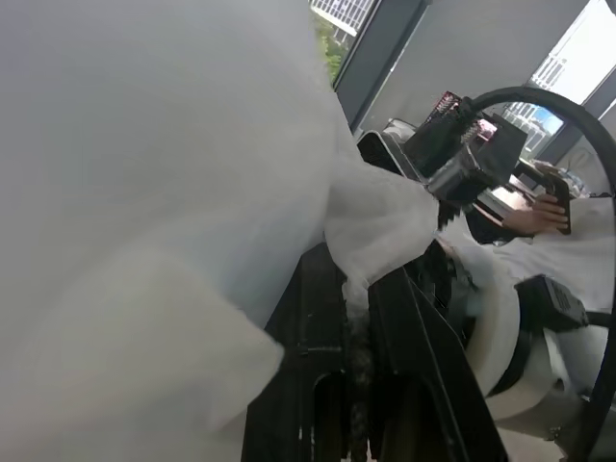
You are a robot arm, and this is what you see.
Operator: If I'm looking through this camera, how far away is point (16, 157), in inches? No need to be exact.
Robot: 4 in
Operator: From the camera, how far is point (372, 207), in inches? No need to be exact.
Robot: 3 in
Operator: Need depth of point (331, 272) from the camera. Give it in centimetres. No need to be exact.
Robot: 7 cm
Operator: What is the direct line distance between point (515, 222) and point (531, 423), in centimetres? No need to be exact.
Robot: 100 cm
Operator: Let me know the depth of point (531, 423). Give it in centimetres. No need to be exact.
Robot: 16 cm
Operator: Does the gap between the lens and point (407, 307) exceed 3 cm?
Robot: yes
